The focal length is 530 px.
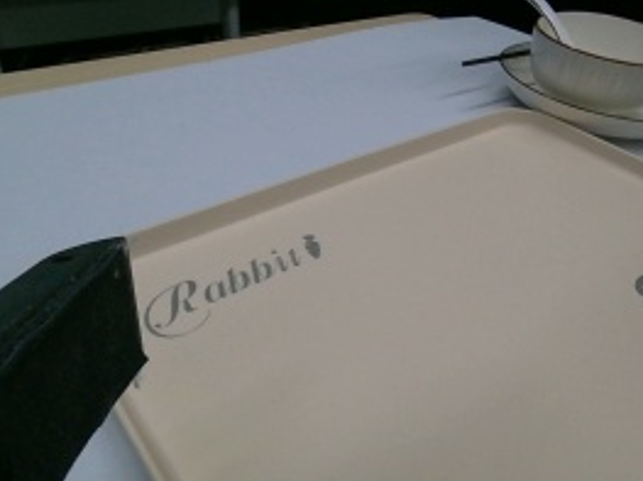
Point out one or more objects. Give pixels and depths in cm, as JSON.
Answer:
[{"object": "tray", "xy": [453, 328], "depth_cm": 25.3}]

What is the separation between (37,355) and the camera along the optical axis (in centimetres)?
6.7

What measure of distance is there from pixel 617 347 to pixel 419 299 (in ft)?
0.325

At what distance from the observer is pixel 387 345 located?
0.796 feet

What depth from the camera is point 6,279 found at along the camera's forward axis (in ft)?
0.878

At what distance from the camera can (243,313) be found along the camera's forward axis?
254mm

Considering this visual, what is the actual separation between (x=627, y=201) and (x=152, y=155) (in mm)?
328

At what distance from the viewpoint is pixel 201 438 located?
0.662 ft

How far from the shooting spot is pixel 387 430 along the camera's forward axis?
0.207 metres

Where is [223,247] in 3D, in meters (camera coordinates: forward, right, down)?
(0.292, -0.052, 0.004)

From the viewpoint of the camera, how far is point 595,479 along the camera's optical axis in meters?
0.193

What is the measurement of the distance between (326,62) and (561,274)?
338 millimetres

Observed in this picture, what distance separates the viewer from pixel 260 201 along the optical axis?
0.318m

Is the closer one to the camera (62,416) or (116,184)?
(62,416)

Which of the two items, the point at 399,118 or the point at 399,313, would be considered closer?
the point at 399,313

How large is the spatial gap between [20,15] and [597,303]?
1.660m

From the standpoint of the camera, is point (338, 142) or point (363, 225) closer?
point (363, 225)

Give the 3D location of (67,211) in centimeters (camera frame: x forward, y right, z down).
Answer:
(31.6, -14.5, -1.7)
